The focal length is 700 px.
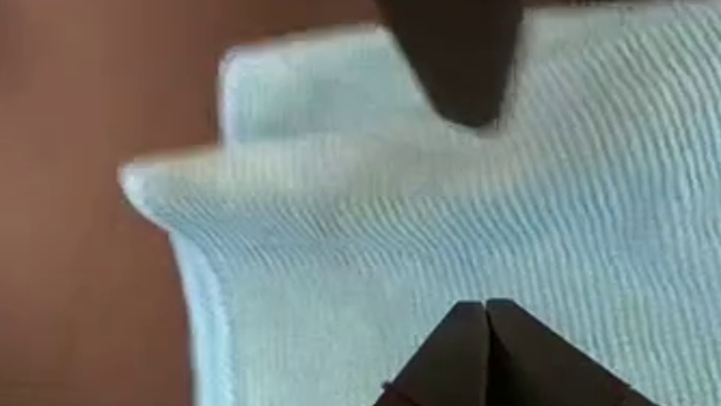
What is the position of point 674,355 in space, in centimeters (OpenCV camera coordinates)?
(5.8, 2.8, 12.4)

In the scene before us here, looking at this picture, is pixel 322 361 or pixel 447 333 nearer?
pixel 447 333

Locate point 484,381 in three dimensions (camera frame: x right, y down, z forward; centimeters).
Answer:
(1.4, 2.0, 7.6)

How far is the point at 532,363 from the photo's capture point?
8.0cm

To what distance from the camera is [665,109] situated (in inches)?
5.03

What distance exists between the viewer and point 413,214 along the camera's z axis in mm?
143

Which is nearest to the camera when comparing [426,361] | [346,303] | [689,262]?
[426,361]

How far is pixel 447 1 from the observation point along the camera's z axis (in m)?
0.10

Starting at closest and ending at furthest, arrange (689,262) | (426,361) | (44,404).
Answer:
(426,361), (689,262), (44,404)

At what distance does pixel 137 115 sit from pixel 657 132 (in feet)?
0.45

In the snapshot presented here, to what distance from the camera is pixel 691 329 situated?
12.4 centimetres

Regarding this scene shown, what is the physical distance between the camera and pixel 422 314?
143mm

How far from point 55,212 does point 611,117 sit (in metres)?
0.15

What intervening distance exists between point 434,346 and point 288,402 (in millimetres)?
75

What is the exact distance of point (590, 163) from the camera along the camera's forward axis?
0.13m

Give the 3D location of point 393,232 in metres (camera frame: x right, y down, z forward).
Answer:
(0.007, 0.006, 0.146)

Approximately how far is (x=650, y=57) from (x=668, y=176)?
0.078 ft

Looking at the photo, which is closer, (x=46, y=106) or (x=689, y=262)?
(x=689, y=262)

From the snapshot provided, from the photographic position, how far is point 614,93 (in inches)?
5.22

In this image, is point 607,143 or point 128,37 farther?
point 128,37

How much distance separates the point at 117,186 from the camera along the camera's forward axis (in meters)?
0.20

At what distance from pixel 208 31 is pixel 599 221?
4.75 inches

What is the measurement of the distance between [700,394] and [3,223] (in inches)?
7.32
